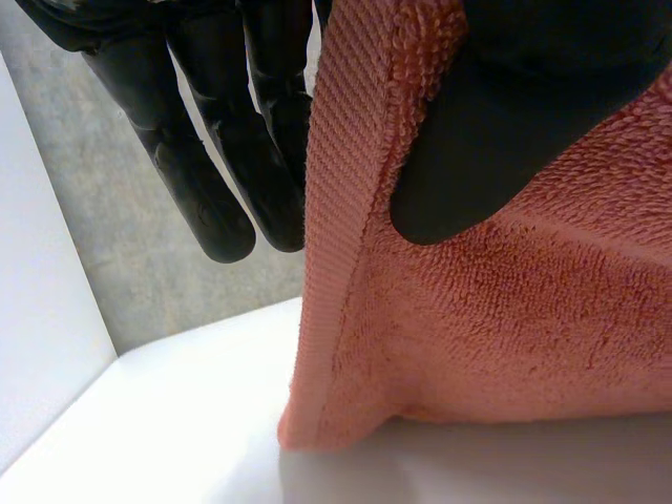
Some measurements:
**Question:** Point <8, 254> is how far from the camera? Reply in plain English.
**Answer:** Roughly 45.0 centimeters from the viewpoint.

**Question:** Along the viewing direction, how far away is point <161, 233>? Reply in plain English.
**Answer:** That's 62.3 centimeters.

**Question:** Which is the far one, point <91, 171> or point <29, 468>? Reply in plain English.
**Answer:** Point <91, 171> is farther.

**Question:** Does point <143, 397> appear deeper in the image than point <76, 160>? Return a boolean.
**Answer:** false

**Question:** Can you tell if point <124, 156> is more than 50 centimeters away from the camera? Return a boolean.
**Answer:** true

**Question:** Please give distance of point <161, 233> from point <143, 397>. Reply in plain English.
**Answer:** 27.4 centimeters

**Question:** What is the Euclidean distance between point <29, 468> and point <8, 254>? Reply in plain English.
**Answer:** About 23.2 centimeters.

